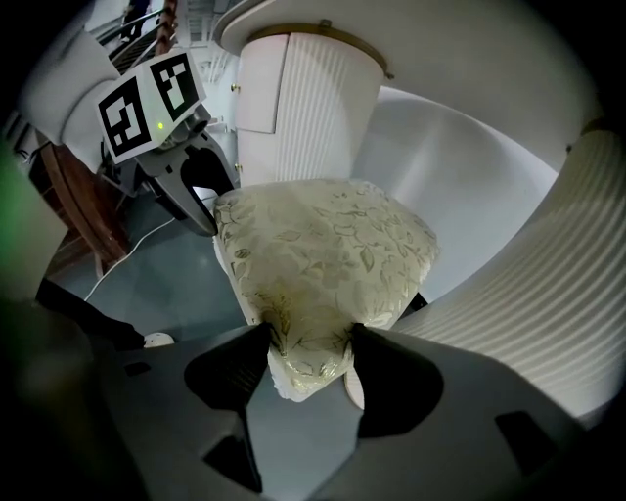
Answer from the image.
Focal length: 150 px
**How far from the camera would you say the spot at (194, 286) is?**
about 45.7 cm

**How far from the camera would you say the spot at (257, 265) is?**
about 10.8 cm

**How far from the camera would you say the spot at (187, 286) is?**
about 44.6 cm

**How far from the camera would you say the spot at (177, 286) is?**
about 43.1 cm

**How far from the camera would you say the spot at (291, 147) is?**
about 28.1 cm

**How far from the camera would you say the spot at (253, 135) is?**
about 29.7 cm

